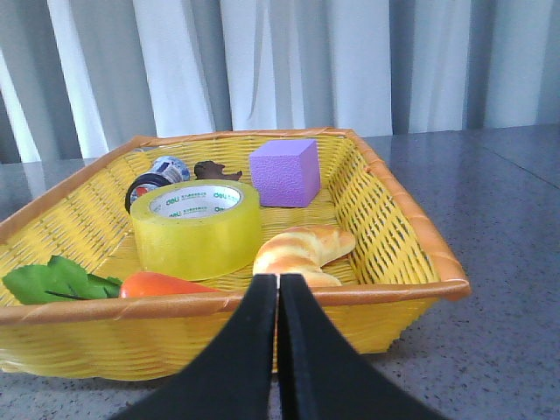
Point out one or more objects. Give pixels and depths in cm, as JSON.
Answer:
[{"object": "tape", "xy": [195, 226], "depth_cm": 33.1}]

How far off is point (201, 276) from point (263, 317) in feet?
0.892

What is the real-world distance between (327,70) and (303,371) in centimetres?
73.1

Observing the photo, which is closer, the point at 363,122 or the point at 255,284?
the point at 255,284

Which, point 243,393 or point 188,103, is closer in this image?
point 243,393

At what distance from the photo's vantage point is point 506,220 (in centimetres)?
42.4

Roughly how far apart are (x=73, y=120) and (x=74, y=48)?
127mm

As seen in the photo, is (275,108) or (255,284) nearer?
(255,284)

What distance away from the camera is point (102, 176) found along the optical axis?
440mm

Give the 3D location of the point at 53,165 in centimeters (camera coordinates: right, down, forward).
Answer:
(-37.4, -5.7, 72.8)

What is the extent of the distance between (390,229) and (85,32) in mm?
632

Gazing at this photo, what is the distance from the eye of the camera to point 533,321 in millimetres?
285

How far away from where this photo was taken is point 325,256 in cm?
33.6

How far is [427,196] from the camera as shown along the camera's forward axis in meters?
0.495

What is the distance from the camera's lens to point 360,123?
2.485 ft

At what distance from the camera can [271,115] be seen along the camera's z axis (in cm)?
74.5

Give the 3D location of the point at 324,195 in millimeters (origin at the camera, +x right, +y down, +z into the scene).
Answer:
(54, -5, 497)

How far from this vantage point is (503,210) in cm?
44.7
